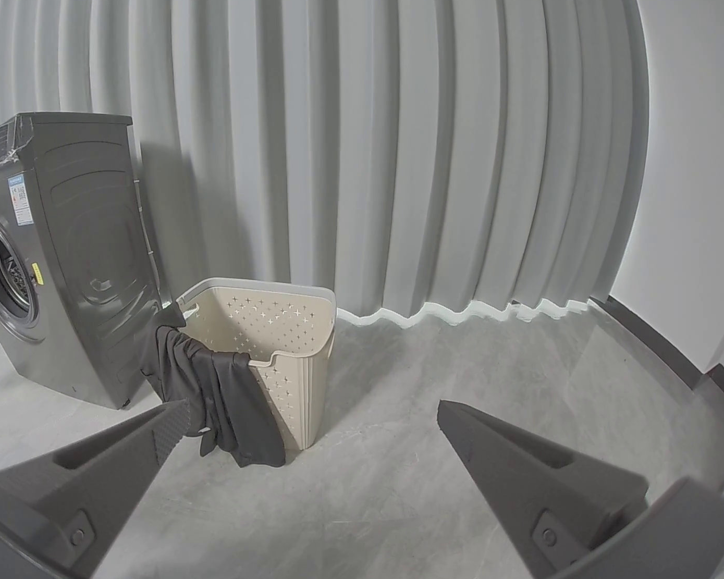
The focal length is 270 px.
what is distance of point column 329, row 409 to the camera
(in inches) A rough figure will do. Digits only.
30

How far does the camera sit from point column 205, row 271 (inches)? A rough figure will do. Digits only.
38

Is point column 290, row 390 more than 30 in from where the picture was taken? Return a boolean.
false

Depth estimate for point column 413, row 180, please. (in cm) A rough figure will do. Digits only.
95

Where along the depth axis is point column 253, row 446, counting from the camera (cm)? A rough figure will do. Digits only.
54

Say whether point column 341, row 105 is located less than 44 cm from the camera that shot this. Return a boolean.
false

